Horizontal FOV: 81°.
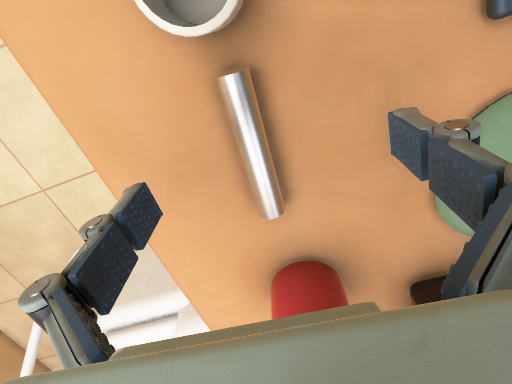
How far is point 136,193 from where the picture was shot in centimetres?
16.4

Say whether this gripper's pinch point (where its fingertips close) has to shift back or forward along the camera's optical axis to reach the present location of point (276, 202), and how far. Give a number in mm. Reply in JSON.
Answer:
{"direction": "forward", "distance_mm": 37}

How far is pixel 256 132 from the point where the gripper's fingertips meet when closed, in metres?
0.026

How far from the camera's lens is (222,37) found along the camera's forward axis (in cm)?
17.2

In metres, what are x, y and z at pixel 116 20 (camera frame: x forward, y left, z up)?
(0.168, 0.079, 0.097)

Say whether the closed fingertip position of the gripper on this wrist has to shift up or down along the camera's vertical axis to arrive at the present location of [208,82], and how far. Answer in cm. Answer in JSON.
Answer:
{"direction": "up", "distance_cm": 5.4}

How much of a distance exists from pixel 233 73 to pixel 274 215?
0.320ft

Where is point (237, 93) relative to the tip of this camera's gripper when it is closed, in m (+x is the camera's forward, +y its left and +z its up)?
(-0.001, 0.015, 0.042)

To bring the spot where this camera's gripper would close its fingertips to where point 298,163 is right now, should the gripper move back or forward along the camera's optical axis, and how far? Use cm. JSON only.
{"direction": "forward", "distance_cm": 4.2}

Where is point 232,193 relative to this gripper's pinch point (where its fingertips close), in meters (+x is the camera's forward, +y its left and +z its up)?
(0.054, 0.022, -0.015)

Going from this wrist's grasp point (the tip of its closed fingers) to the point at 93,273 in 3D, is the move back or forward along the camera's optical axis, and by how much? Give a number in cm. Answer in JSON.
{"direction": "back", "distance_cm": 5.0}

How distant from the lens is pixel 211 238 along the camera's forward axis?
24.6cm

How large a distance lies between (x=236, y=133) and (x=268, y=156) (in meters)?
0.026

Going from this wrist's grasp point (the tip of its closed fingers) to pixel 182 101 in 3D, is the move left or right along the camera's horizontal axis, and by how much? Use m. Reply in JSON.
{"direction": "left", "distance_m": 0.052}

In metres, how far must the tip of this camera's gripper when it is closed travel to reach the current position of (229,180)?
0.055

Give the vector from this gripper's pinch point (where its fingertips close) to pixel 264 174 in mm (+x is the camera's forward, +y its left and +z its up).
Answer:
(25, -1, -2)

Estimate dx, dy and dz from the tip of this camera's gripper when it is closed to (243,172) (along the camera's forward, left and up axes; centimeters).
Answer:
(4.5, 1.4, 0.0)

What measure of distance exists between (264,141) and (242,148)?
0.015m

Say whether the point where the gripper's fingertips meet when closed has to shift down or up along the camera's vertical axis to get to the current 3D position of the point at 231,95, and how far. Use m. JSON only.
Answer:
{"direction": "up", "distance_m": 0.041}

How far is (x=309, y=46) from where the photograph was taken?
0.174 metres
